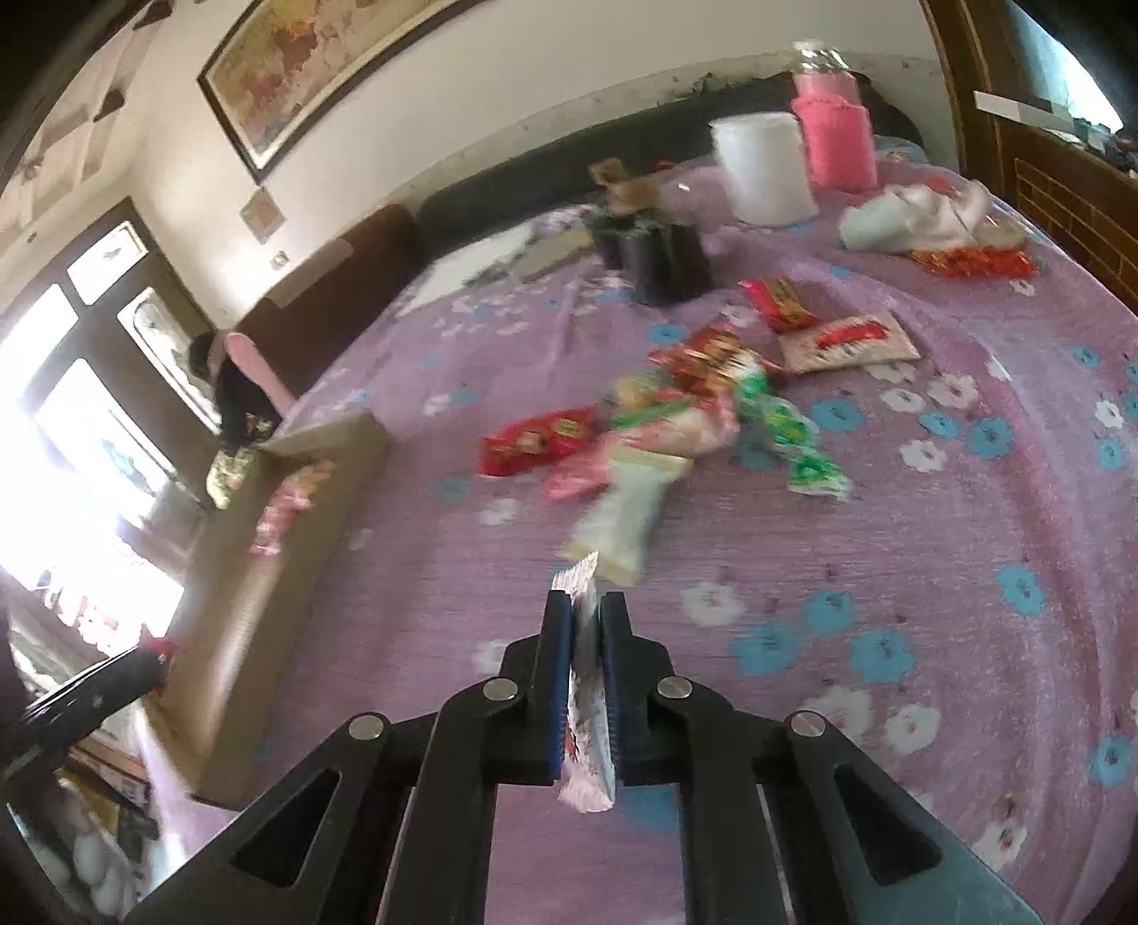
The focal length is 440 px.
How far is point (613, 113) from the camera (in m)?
1.132
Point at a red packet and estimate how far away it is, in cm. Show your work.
Location: (539, 441)
Edge pixels: (479, 461), (591, 423)
Size in pixels = √((591 − 479)² + (461 − 423)²) = 118 px
Actual size ≈ 6.4 cm
Distance from the camera = focal length × actual size / size in pixels = 440 × 6.4 / 118 = 23.9 cm
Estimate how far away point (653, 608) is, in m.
0.158
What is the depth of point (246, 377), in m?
1.202
